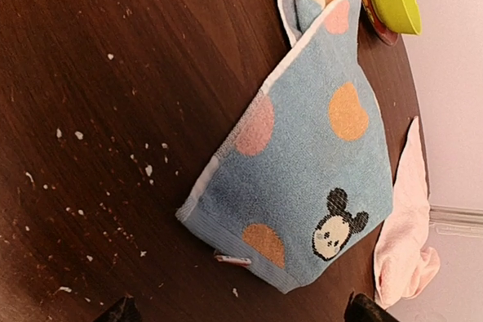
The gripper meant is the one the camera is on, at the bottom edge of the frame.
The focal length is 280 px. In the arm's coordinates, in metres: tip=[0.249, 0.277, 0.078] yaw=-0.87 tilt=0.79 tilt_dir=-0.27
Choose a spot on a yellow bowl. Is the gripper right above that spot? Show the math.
Yellow bowl: pixel (396, 7)
Spot straight below the gripper: (167, 264)
Gap right in the picture ~ 0.270 m
Gap up in the picture ~ 0.251 m
Picture right, in the arm's axes = (cos(yaw), sin(yaw)) = (cos(-0.87), sin(-0.87)) = (0.645, -0.764)
Picture up, in the arm's axes = (-sin(yaw), cos(yaw)) = (0.764, 0.645)
Move = gap right * picture right + gap up * picture up = 0.270 * (0.645, -0.764) + 0.251 * (0.764, 0.645) = (0.366, -0.044) m
Target = tip + move = (0.249, 0.277) + (0.366, -0.044) = (0.615, 0.233) m
Distance to move = sqrt(0.366**2 + (-0.044)**2) = 0.369 m
Lined up (within 0.02 m)? 0.369 >= 0.02, so no
